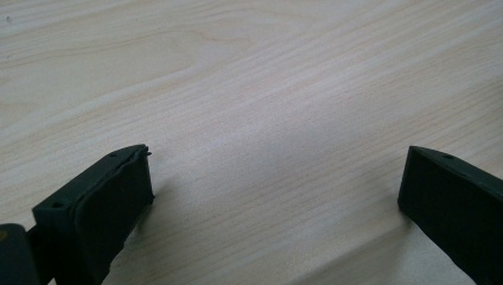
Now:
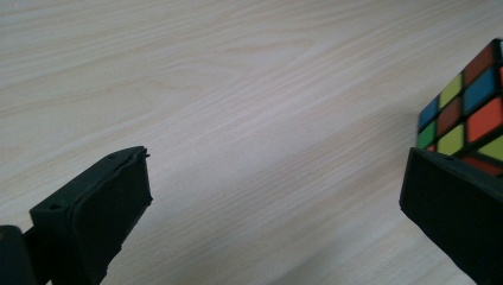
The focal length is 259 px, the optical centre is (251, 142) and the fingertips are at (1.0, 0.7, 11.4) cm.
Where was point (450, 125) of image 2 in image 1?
out of view
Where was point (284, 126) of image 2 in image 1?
[360, 93]
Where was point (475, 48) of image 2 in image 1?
out of view
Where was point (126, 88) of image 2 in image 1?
[160, 38]
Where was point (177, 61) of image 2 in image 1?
[222, 8]
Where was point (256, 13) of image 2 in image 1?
out of view
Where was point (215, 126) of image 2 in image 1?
[270, 89]
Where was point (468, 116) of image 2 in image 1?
out of view
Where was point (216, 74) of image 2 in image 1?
[270, 25]
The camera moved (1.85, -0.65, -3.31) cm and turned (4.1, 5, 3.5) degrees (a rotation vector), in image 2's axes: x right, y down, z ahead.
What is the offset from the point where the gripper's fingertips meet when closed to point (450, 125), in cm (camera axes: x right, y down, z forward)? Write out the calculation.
Same point in image 1: out of view, so can't triangulate
Depth by eye ≈ 11.5 cm
Right of the camera ≈ 9.0 cm
Down from the camera ≈ -0.8 cm
From the fingertips = (right, down, depth) - fingertips = (9.0, -0.8, 11.5) - (1.0, 0.7, 11.4) = (8.0, -1.5, 0.1) cm
Between the fingers? no
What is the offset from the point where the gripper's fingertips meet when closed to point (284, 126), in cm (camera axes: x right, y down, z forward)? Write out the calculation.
Same point in image 1: (360, 93)
Lens distortion: small
Without the rotation = (360, 93) rotated by (-4.1, -5, -3.5) degrees = (331, 108)
Disparity in x = 331 - 284 = 47 px
Pixels from centre = 331 - 251 = 80 px
Depth = (focal length · move right - pixels from centre · move ahead) / disparity = (259 · 1.85 - 80 · (-3.31)) / 47 = (479.15 - (-264.8)) / 47 = 743.95 / 47 = 15.8 cm
Right of the camera = (x - centre x) · depth / focal length = (284 - 251) · 15.8 / 259 = 2.0 cm
Down from the camera = (y - centre y) · depth / focal length = (126 - 142) · 15.8 / 259 = -1.0 cm
From the fingertips = (right, down, depth) - fingertips = (2.0, -1.0, 15.8) - (1.0, 0.7, 11.4) = (1.0, -1.7, 4.4) cm
Between the fingers? no
